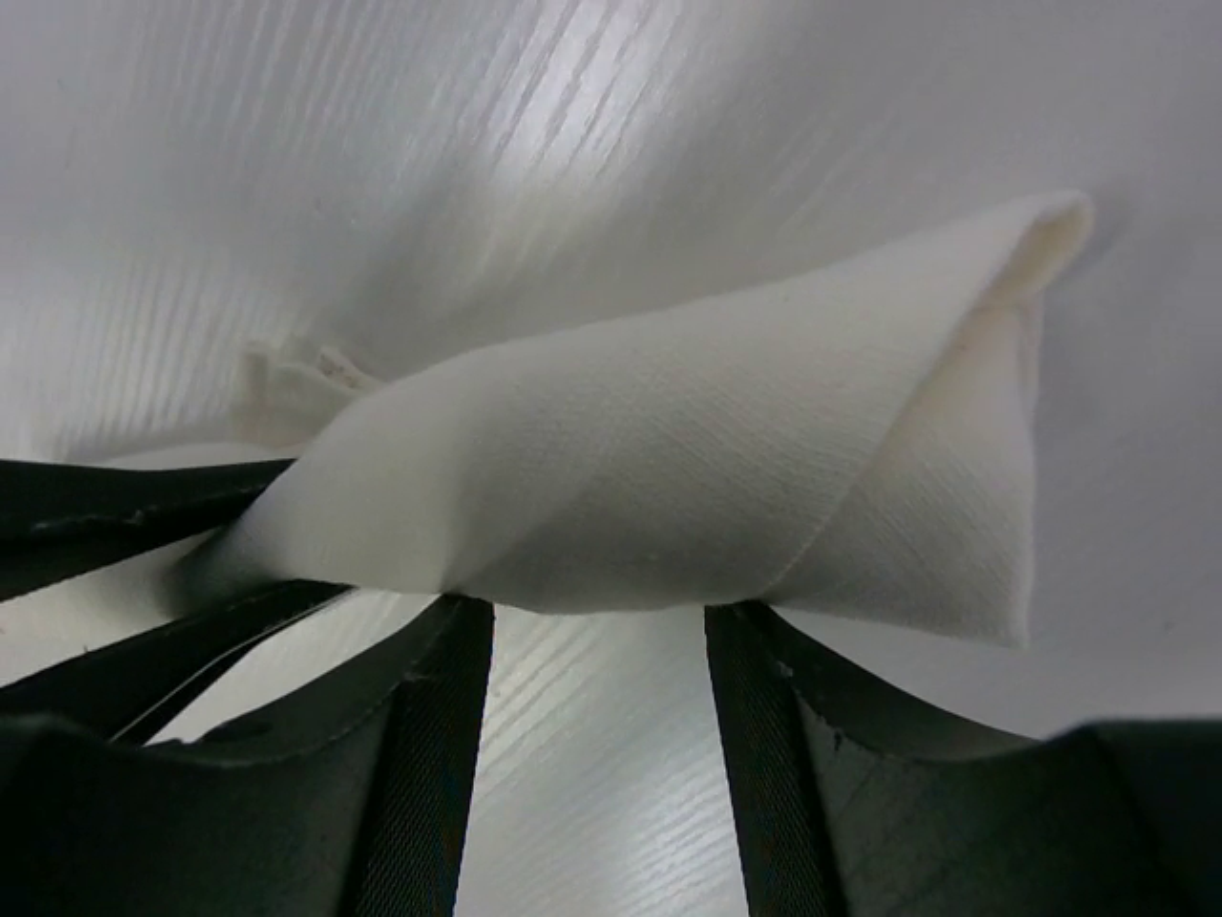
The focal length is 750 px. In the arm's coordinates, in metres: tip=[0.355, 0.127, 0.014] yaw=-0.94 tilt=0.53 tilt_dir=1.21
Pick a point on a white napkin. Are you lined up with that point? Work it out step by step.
White napkin: pixel (808, 440)
Going straight down, the gripper lands at: (597, 564)
Offset right in the picture: about 0.039 m
Offset up in the picture: about 0.036 m
Picture right, in the arm's axes = (cos(yaw), sin(yaw)) = (cos(-0.94), sin(-0.94)) = (0.590, -0.808)
Picture up, in the arm's axes = (-sin(yaw), cos(yaw)) = (0.808, 0.590)
Move = offset right * picture right + offset up * picture up = 0.039 * (0.590, -0.808) + 0.036 * (0.808, 0.590) = (0.052, -0.010) m
Goal = tip + move = (0.355, 0.127) + (0.052, -0.010) = (0.407, 0.117) m
Length of the move = sqrt(0.052^2 + (-0.010)^2) = 0.053 m
Lined up (within 0.02 m)? 0.053 >= 0.02, so no
